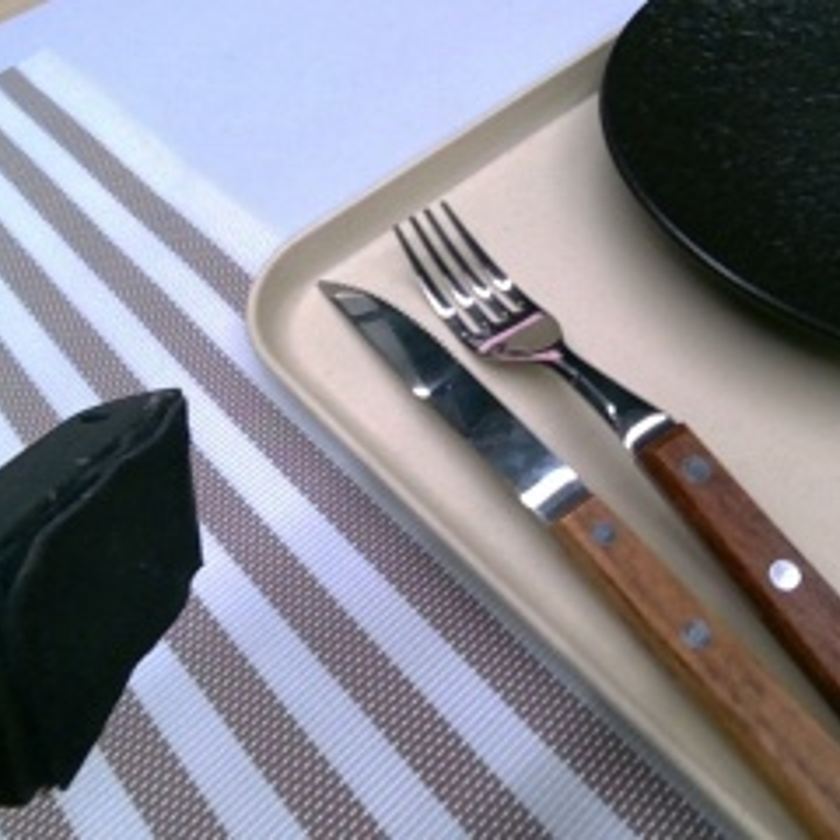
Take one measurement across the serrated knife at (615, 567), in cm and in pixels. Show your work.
Actual span: about 1.4 cm
Opposite edges: (598, 584), (643, 540)
Apparent span = sqrt((643 - 598)^2 + (584 - 540)^2) = 63 px
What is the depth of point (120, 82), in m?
0.301
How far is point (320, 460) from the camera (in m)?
0.195
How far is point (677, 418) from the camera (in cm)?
19.2
